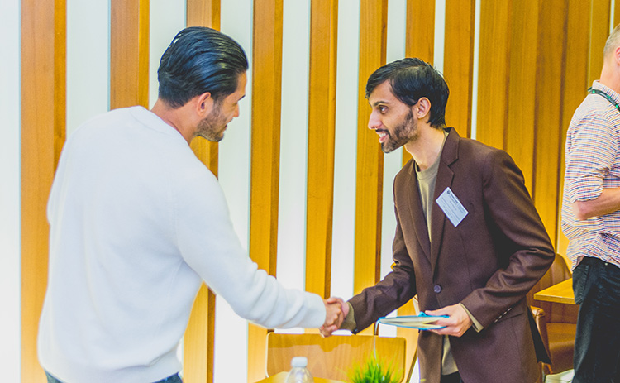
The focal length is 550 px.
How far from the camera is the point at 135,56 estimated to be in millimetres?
2471

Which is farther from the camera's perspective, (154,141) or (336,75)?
(336,75)

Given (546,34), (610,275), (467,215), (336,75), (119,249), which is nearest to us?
(119,249)

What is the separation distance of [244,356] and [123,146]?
1.85m

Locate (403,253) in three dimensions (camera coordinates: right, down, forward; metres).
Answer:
(0.40, 0.27, 2.36)

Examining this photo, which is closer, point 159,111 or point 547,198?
point 159,111

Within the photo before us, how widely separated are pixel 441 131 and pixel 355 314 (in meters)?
0.81

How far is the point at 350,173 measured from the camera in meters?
3.31

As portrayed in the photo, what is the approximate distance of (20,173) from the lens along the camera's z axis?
230cm

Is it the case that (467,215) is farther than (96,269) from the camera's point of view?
Yes

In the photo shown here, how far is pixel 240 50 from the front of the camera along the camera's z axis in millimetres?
1580

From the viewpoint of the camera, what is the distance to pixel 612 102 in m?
2.49

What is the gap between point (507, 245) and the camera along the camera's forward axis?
2037mm

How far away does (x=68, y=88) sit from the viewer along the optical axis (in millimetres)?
2404

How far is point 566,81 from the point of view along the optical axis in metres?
4.84

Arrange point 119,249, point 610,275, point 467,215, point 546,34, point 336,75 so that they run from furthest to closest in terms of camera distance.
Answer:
point 546,34 → point 336,75 → point 610,275 → point 467,215 → point 119,249

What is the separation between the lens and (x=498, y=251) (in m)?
2.07

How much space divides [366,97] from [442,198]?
567mm

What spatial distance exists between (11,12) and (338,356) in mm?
2082

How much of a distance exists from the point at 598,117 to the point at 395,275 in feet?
3.74

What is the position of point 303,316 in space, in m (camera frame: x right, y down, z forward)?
(-0.02, 0.40, 1.74)

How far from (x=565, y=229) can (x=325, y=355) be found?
132 centimetres

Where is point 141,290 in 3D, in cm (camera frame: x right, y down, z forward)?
(-42, 24, 136)
